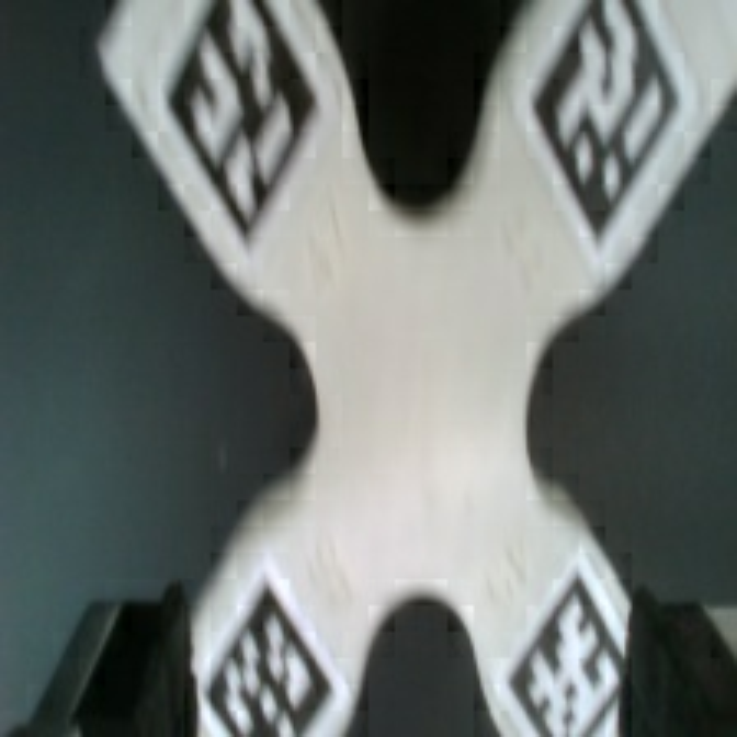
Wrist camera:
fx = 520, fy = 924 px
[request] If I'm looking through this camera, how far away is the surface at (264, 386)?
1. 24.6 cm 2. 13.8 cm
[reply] 2. 13.8 cm
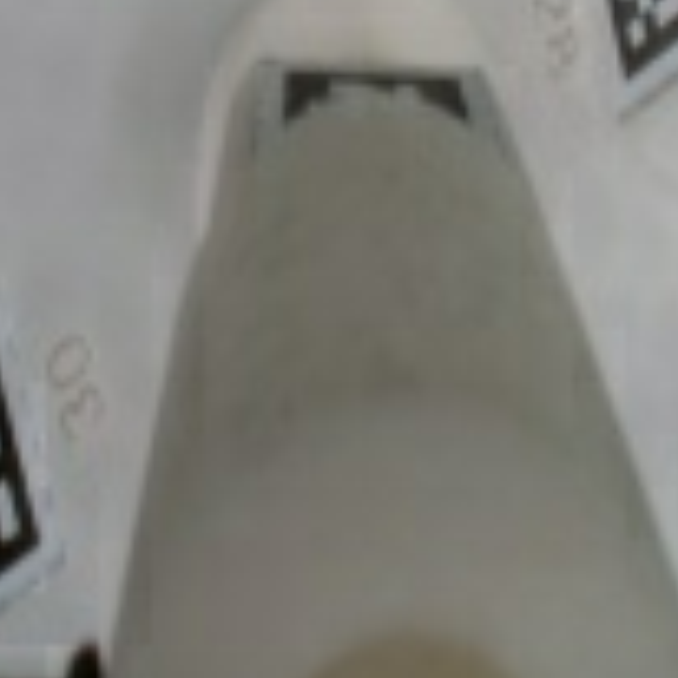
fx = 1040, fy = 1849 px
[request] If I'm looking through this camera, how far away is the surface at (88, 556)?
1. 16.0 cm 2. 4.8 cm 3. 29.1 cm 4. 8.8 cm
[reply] 1. 16.0 cm
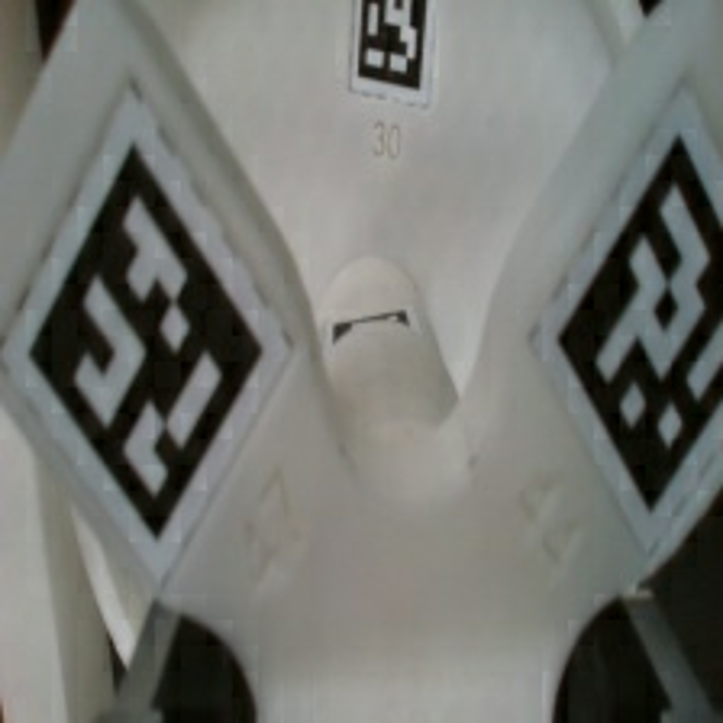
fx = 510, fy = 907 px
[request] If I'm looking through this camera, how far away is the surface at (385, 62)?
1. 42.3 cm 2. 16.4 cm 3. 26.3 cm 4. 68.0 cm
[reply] 2. 16.4 cm
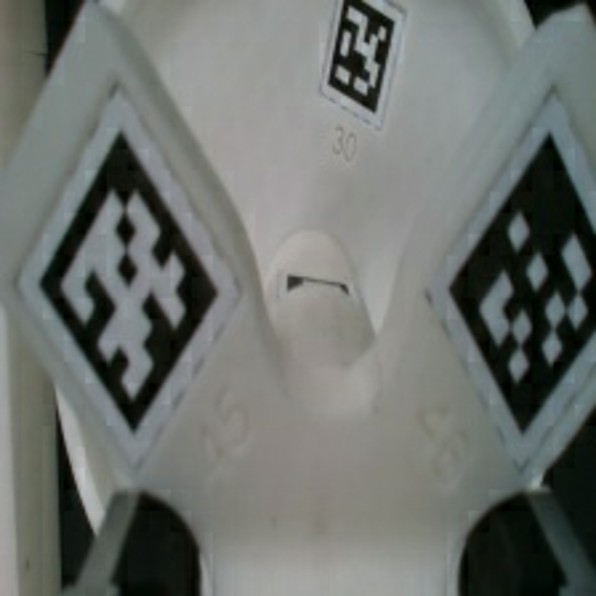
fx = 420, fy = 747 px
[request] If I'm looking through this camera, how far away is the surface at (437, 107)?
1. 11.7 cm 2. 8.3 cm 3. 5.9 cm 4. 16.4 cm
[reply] 4. 16.4 cm
